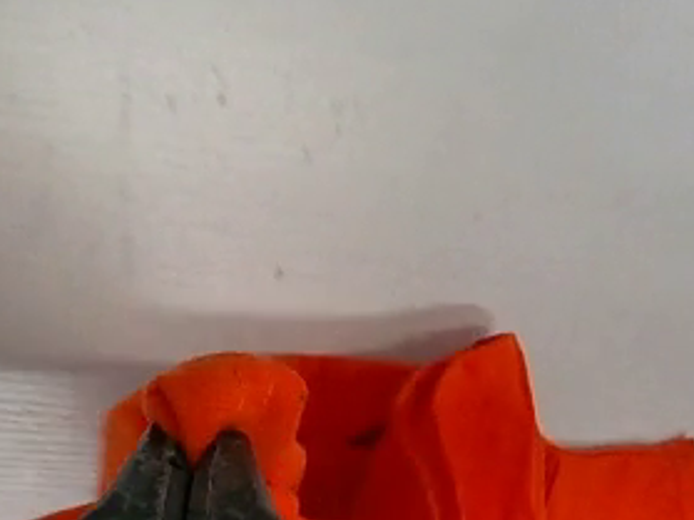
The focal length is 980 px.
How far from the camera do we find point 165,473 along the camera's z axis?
0.12m

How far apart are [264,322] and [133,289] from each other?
0.163 feet

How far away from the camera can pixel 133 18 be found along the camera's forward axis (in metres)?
0.30

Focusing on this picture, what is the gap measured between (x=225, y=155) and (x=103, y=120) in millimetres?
42

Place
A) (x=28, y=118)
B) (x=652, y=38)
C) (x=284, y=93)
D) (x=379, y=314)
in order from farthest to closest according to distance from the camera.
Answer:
(x=652, y=38), (x=379, y=314), (x=284, y=93), (x=28, y=118)

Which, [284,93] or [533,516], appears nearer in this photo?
[284,93]

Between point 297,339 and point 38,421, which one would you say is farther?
point 297,339

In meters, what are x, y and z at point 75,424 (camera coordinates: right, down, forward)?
(-0.091, 0.055, 0.319)

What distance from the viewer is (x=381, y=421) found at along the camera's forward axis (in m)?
0.36

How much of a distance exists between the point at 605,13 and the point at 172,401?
11.57 inches

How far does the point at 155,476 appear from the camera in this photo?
0.379ft

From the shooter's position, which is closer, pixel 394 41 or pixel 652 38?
pixel 394 41

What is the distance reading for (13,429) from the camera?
12.16 inches

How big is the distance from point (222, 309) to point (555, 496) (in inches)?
6.50

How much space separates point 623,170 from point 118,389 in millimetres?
216

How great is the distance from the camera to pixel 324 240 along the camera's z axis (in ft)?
1.14

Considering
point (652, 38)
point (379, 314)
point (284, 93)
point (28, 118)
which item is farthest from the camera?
point (652, 38)

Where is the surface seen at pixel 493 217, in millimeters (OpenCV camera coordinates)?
(54, -15, 379)

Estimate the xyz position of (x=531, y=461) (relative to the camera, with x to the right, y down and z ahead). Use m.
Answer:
(0.069, 0.076, 0.372)

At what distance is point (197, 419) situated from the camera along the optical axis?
13.9 centimetres

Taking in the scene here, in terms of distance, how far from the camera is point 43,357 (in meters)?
0.31

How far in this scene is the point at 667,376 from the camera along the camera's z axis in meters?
0.43

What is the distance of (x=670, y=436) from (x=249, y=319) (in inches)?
8.31
